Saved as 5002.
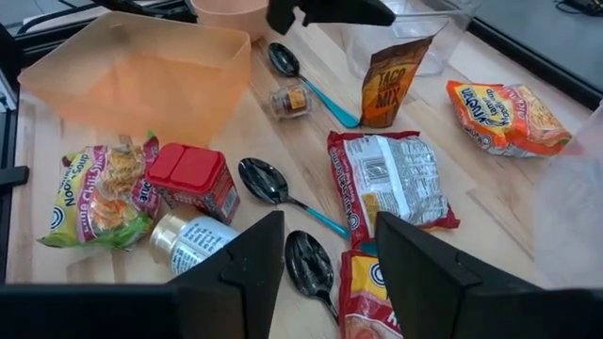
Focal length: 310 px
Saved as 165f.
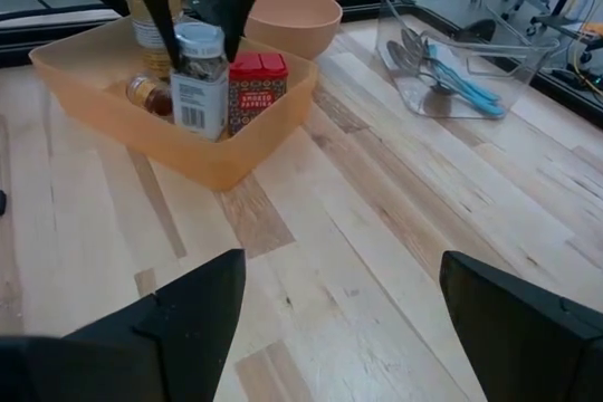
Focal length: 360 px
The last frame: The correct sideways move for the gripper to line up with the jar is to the left.
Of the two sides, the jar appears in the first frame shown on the left.
